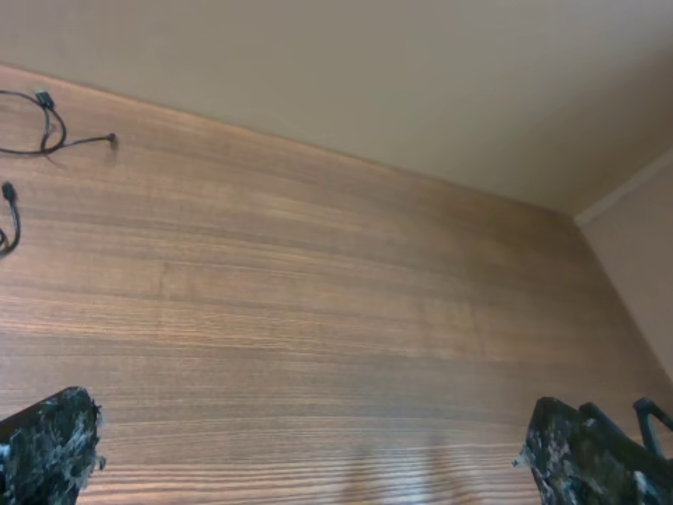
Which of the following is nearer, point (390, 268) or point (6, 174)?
point (6, 174)

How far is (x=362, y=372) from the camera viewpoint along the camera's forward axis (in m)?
0.570

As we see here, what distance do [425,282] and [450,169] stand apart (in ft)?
0.961

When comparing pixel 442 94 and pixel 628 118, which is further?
pixel 628 118

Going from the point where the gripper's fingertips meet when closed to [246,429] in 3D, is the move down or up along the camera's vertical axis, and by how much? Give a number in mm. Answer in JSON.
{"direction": "down", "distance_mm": 148}

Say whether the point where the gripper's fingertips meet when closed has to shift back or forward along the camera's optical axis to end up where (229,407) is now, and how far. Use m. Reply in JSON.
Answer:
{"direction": "forward", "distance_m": 0.371}

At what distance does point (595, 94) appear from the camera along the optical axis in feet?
2.653

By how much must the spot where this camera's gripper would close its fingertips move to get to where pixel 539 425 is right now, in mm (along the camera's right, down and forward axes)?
(47, 2, -1)

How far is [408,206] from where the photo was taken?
82.1cm

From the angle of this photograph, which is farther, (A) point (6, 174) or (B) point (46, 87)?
(B) point (46, 87)

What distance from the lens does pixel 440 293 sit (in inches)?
28.71

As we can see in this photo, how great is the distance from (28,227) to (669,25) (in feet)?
3.073

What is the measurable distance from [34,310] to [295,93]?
46.8 centimetres

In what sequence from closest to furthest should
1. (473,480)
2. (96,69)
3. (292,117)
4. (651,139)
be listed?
(473,480) < (96,69) < (292,117) < (651,139)

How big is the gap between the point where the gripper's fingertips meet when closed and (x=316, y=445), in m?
0.430

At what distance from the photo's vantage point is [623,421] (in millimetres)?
763

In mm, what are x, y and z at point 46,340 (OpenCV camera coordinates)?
(-275, 83, 417)

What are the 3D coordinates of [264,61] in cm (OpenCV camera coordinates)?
(-10.4, -27.4, 64.6)

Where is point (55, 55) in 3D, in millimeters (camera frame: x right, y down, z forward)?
(-373, -262, 583)

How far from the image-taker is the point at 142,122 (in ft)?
2.078

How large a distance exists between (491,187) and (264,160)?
517mm

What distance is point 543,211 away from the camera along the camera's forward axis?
1062mm

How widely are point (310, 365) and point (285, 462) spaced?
0.115 metres

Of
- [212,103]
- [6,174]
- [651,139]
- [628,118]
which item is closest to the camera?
[6,174]

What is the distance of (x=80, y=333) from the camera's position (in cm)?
43.5

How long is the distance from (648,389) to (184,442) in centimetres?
84.1

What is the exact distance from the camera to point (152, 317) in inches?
18.87
